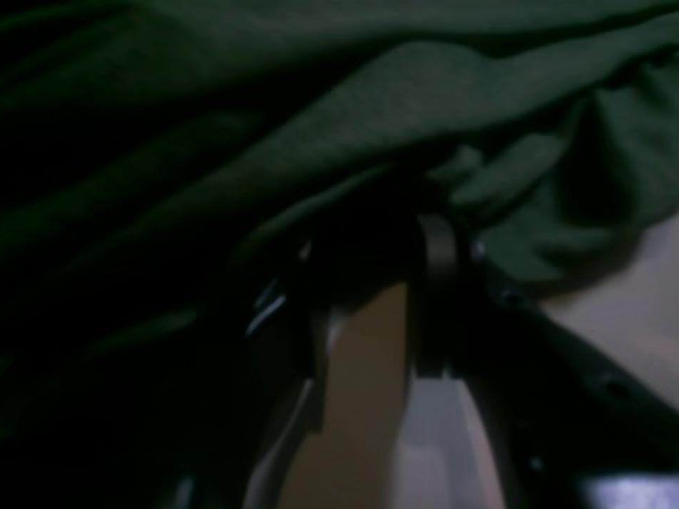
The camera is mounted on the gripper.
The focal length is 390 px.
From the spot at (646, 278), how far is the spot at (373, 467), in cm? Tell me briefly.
distance from the spot at (646, 278) to the spot at (373, 467) is roughly 11.0 cm
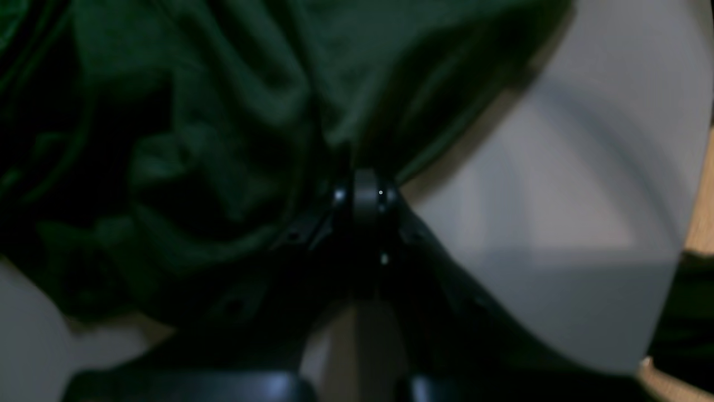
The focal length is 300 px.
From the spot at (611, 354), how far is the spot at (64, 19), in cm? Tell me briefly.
distance from the spot at (611, 354) to the spot at (64, 19) is roughly 24.7 cm
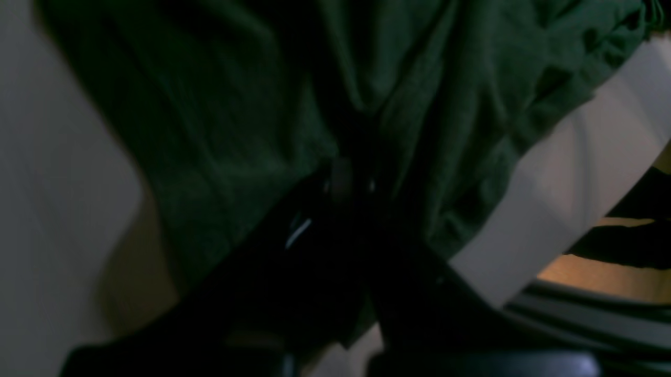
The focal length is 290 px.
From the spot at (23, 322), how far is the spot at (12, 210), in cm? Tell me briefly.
distance from the spot at (23, 322) to the spot at (12, 210) is roughly 3.4 cm
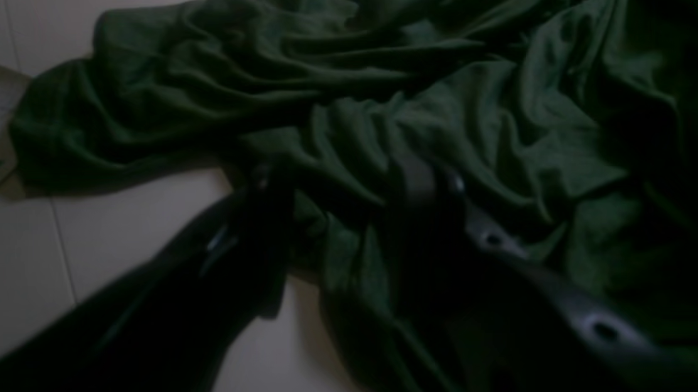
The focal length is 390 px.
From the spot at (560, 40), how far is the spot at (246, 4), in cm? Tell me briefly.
distance from the spot at (560, 40) to the spot at (246, 4) is roughly 20.9 cm
